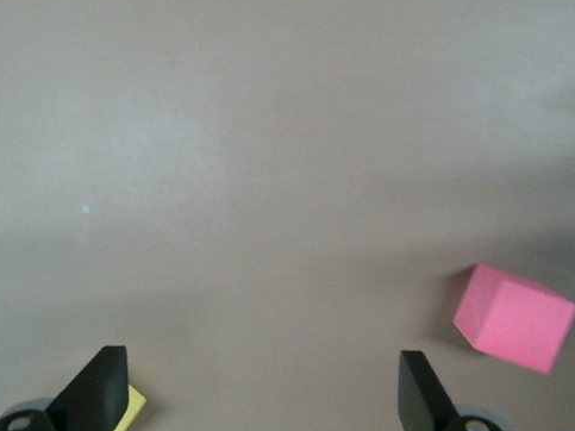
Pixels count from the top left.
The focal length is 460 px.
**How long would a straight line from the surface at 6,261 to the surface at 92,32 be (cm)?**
About 23.1 centimetres.

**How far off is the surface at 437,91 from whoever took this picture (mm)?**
About 393 millimetres.

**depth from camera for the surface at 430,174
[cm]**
About 40.3 centimetres.

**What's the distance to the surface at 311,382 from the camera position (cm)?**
About 43.7 centimetres.

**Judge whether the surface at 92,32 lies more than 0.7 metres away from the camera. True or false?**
False.

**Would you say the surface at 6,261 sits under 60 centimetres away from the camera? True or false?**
True.

